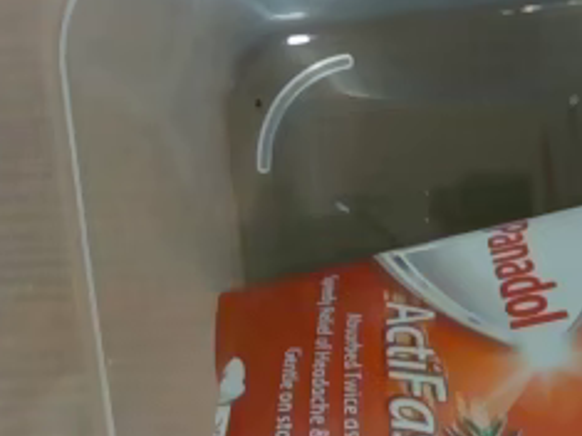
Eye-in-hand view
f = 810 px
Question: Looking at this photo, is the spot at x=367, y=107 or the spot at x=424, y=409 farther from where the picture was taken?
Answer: the spot at x=367, y=107

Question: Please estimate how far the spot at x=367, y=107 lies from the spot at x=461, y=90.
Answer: 2.1 centimeters

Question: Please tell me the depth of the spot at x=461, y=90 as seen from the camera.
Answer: 17.2 centimeters

